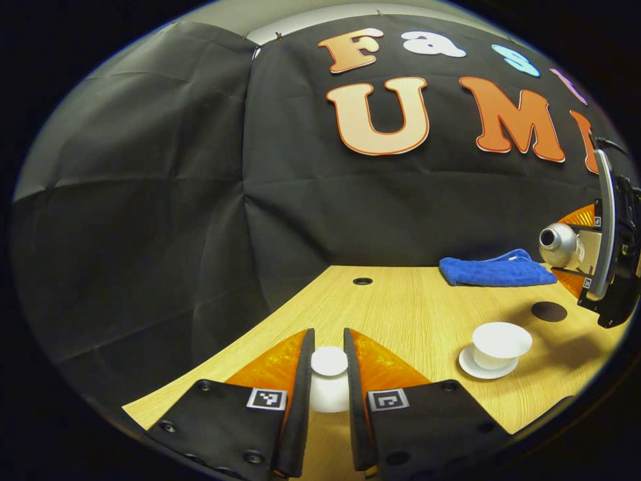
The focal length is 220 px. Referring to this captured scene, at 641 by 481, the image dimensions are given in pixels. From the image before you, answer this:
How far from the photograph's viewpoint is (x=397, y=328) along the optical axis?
338mm

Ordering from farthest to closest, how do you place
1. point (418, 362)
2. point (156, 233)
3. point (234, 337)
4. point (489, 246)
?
point (234, 337) > point (489, 246) > point (156, 233) > point (418, 362)

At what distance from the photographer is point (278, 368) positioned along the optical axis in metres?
0.090

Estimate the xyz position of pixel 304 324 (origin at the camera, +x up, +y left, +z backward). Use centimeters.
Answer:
(-18.1, 3.1, -37.7)

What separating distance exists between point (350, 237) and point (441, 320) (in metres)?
0.415

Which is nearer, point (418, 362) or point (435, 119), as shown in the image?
point (418, 362)

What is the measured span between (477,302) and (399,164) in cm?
47.3

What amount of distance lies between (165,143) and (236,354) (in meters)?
0.548

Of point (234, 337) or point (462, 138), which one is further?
point (234, 337)

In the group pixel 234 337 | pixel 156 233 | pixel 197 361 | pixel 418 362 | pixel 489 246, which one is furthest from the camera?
pixel 234 337

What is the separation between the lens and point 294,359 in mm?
99

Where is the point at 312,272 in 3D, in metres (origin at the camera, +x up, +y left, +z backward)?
(-0.127, 0.030, -0.747)

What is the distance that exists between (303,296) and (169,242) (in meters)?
0.372

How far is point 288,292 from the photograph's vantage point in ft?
2.533

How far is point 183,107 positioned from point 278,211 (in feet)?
1.657

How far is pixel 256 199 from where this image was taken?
0.689 meters

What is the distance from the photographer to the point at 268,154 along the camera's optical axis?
0.656 metres

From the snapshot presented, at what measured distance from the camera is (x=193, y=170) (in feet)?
1.562

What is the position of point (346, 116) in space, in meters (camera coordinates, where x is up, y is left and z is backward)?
(0.450, -0.081, -0.573)

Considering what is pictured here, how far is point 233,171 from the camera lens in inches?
24.48

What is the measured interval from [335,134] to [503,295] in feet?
2.318

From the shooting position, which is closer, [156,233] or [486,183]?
[156,233]

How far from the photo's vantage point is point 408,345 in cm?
27.8
